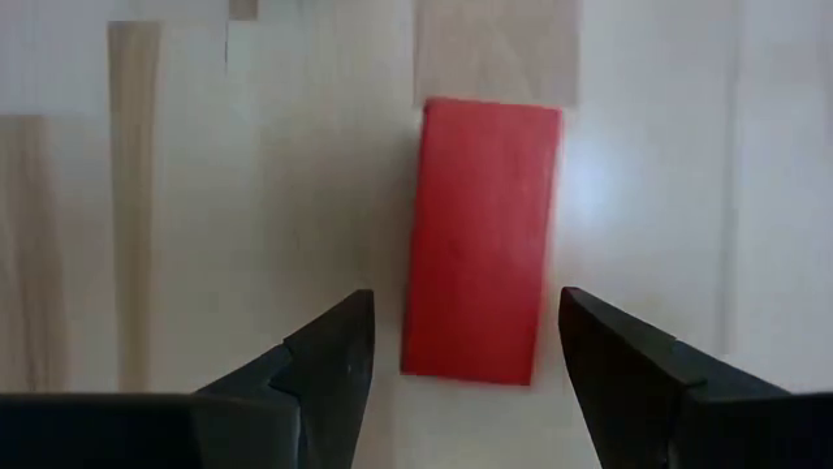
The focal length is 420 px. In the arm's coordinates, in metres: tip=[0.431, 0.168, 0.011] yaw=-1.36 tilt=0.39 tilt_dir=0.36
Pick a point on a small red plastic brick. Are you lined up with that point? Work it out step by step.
Small red plastic brick: at (480, 241)
Going straight down, the gripper lands at: (462, 308)
Offset right in the picture: about 0.003 m
Offset up in the picture: about 0.017 m
Picture right, in the arm's axes = (cos(yaw), sin(yaw)) = (cos(-1.36), sin(-1.36)) = (0.209, -0.978)
Picture up, in the arm's axes = (-sin(yaw), cos(yaw)) = (0.978, 0.209)
Move = offset right * picture right + offset up * picture up = 0.003 * (0.209, -0.978) + 0.017 * (0.978, 0.209) = (0.017, 0.001) m
Goal = tip + move = (0.431, 0.168) + (0.017, 0.001) = (0.448, 0.169) m
Distance to move = sqrt(0.017^2 + 0.001^2) = 0.017 m
Lined up (within 0.02 m)? 0.017 < 0.02, so yes
